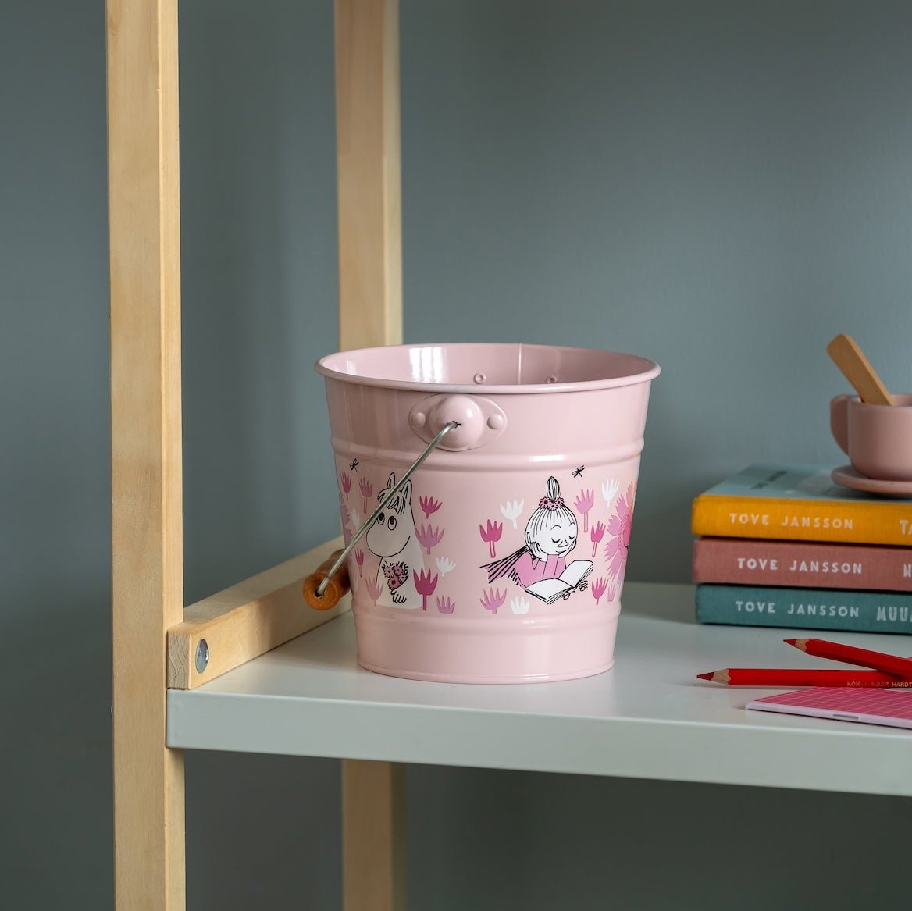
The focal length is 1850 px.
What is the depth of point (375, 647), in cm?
86.5
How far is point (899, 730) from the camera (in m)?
0.772
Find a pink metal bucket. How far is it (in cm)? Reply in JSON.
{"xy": [489, 505], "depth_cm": 82.0}
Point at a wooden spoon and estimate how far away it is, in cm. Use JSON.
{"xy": [858, 370], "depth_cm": 97.4}
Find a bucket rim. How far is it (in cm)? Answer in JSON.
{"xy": [489, 389], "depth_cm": 80.7}
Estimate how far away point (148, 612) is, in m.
0.826
